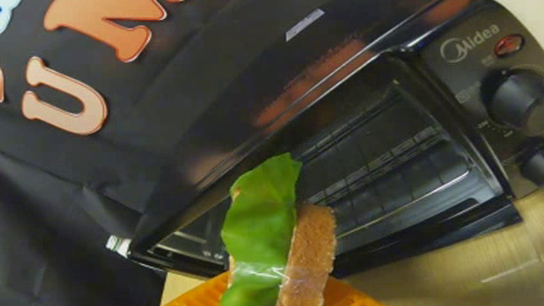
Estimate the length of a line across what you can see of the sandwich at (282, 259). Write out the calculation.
Real size ≈ 3.7 cm
Endpoints: (229, 254), (332, 265)
Size in pixels = √((332 − 229)² + (265 − 254)²) = 104 px
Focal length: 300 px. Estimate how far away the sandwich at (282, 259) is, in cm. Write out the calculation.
Distance from the camera = focal length × real size ÷ size in pixels = 300 × 3.7 ÷ 104 = 10.7 cm
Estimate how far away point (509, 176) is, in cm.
14.1
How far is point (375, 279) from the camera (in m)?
0.251
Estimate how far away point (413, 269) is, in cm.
22.4
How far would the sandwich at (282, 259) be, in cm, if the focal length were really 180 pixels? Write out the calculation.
Distance from the camera = focal length × real size ÷ size in pixels = 180 × 3.7 ÷ 104 = 6.4 cm
